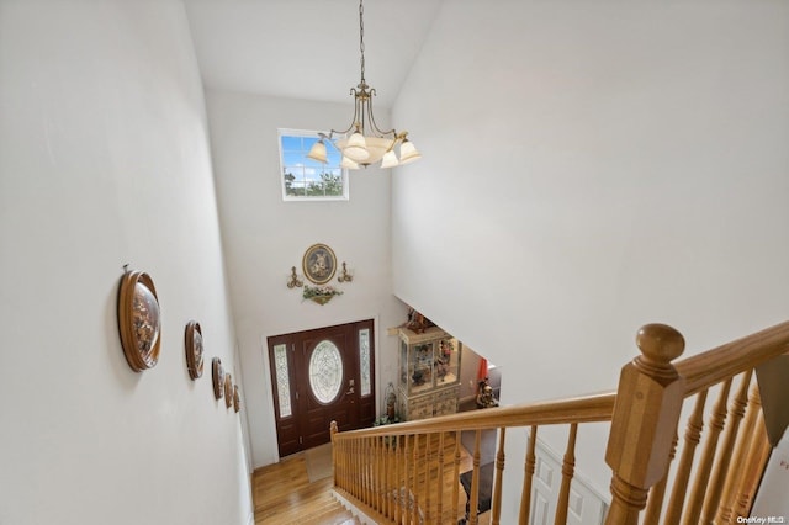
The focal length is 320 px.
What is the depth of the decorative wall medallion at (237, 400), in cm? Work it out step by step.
Endpoints: (235, 384), (237, 412)
Actual span ≈ 29.3 cm
Span in the image = √((237 − 235)² + (412 − 384)²) = 28 px
Depth = focal length × actual span ÷ span in the image = 320 × 29.3 ÷ 28 = 334.9 cm
